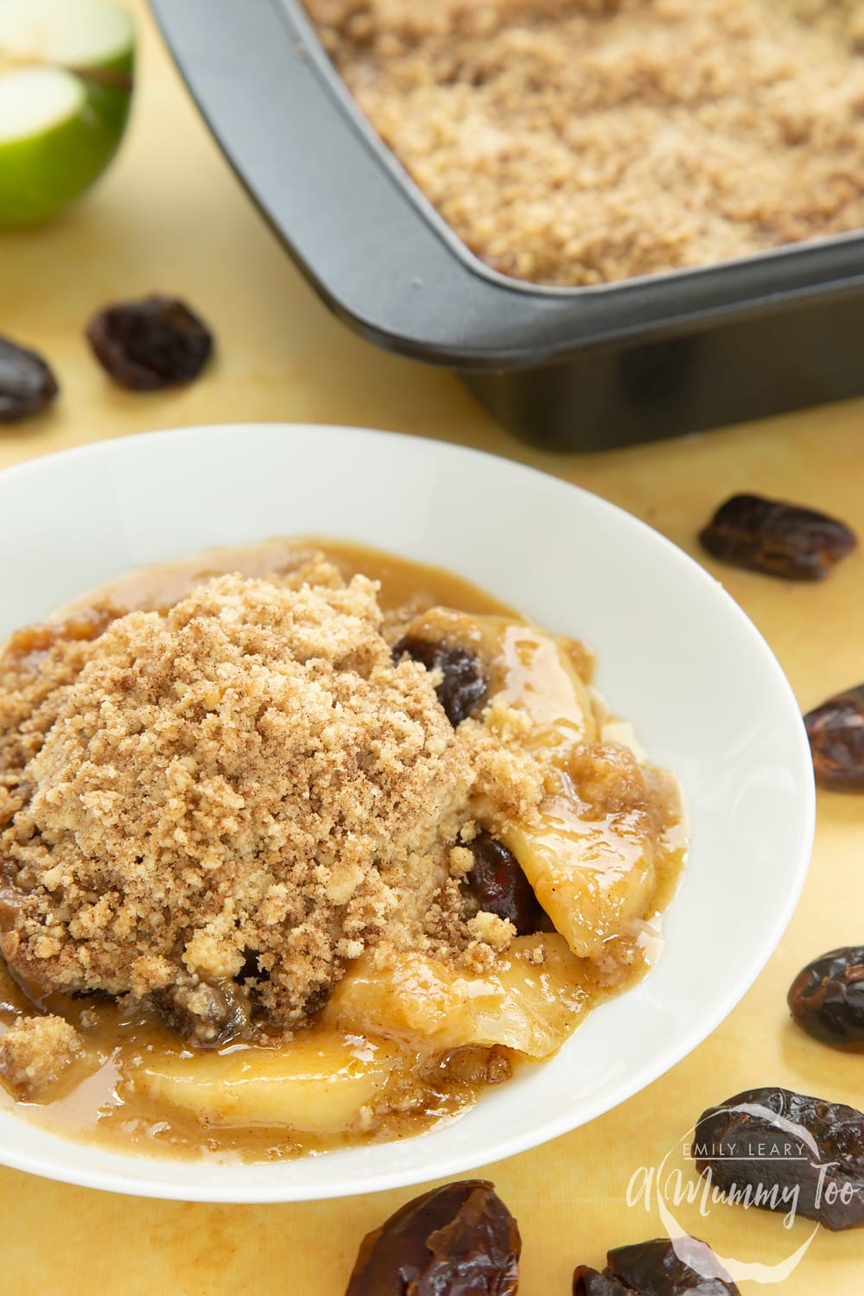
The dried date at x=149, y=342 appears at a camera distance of 568 mm.
